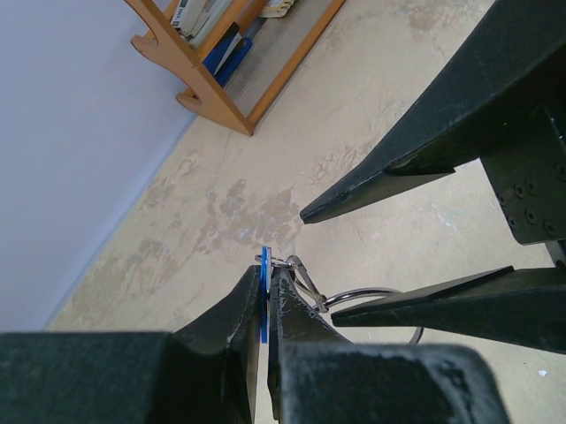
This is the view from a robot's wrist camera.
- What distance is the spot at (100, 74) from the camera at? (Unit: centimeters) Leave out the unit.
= 52.8
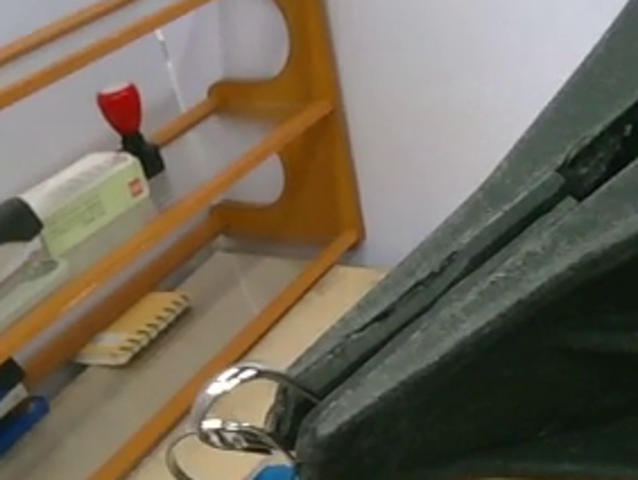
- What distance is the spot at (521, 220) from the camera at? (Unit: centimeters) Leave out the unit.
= 11.4
